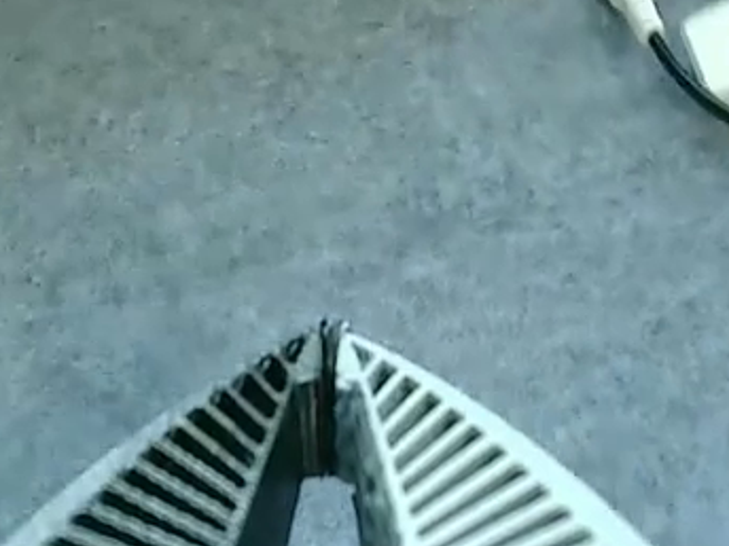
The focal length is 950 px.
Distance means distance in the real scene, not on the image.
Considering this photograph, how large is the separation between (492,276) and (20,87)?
237mm

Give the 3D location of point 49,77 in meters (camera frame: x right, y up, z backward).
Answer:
(-0.137, 0.085, -0.413)

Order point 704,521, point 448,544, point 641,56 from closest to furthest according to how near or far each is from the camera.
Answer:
1. point 448,544
2. point 704,521
3. point 641,56

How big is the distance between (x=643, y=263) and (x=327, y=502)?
0.119m

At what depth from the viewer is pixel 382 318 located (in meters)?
0.310

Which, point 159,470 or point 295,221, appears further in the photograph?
point 295,221

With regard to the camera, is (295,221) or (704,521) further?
(295,221)

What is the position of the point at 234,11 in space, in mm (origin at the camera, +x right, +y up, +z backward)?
(-55, 109, -395)

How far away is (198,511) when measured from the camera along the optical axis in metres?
0.097

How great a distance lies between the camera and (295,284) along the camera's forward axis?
327mm

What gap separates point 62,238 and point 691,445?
0.239 m

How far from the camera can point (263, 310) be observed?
32.6cm

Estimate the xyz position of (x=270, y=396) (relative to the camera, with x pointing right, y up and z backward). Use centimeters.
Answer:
(-1.1, -1.5, -11.6)

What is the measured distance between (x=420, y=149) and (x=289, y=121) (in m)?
0.056

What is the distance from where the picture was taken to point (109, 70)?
40.3 centimetres

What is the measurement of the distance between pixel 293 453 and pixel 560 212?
0.202 m

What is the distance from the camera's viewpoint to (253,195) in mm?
349

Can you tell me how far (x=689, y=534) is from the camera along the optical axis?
10.01 inches

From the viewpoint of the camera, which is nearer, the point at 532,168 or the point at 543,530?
the point at 543,530

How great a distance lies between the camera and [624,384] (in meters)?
0.276

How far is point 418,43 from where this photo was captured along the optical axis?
1.163 feet

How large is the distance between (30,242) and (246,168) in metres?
0.092

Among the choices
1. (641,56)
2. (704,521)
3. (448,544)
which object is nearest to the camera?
(448,544)
